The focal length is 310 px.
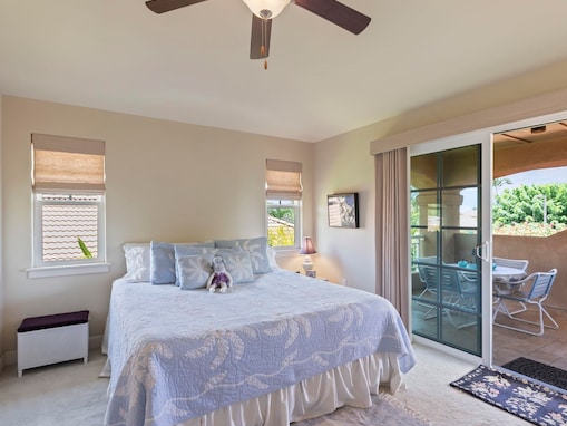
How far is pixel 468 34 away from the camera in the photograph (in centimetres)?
226

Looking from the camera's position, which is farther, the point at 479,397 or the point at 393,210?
the point at 393,210

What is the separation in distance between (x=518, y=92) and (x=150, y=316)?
3.30 m

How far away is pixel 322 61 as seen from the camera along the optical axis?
8.94 ft

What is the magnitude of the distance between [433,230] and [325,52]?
2.05 metres

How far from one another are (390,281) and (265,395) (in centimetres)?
212

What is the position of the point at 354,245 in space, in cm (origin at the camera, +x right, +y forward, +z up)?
(94, 410, -44)

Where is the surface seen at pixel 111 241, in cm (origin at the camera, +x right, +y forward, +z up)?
(-186, 338, -31)

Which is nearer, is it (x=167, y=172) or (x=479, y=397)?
(x=479, y=397)

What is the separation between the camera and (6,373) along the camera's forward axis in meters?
2.77

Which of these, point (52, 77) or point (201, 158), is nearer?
point (52, 77)

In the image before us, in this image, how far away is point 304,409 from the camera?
6.74 feet

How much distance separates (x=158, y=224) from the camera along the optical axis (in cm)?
364

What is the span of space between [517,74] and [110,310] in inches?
160

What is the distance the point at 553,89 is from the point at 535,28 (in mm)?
535

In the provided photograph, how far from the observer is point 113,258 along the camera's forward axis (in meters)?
3.37

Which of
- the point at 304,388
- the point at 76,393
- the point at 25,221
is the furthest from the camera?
the point at 25,221

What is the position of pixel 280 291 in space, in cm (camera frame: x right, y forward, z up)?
(-3, 268, -68)

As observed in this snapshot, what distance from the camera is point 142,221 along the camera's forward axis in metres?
3.55

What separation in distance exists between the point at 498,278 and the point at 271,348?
10.7 ft

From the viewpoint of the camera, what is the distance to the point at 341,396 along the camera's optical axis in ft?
7.18

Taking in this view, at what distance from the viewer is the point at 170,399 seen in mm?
1556

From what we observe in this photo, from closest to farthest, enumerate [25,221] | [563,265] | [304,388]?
[304,388]
[25,221]
[563,265]
